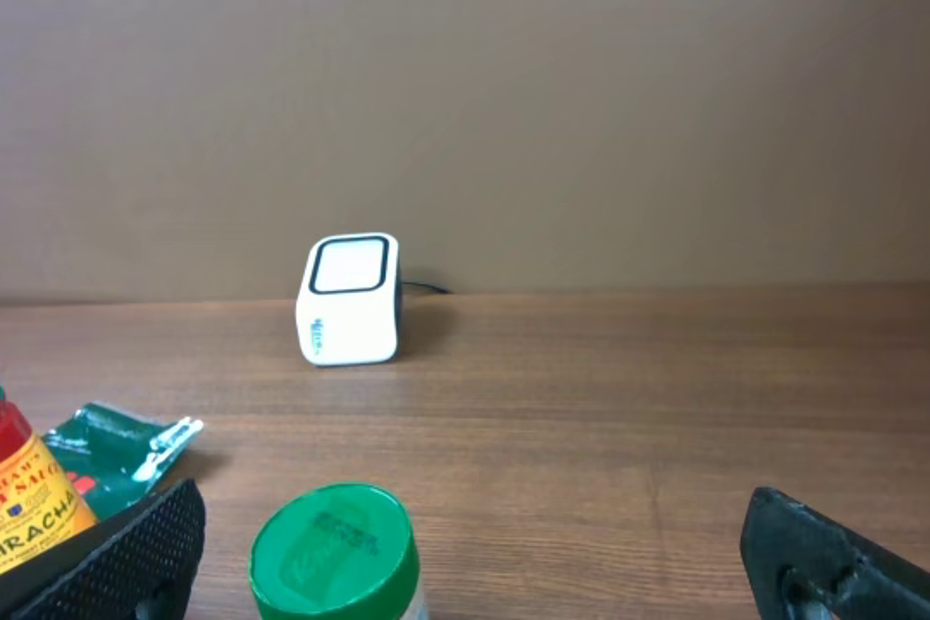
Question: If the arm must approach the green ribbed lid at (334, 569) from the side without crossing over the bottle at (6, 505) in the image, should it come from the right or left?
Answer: Right

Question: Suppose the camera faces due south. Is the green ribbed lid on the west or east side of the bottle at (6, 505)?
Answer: West

